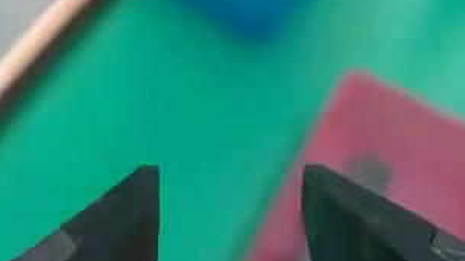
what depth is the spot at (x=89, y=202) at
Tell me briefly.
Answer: Approximately 45.6cm.
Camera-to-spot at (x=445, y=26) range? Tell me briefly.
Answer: 57.2cm or so.
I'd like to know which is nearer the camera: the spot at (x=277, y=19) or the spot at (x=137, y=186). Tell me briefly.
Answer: The spot at (x=137, y=186) is nearer.
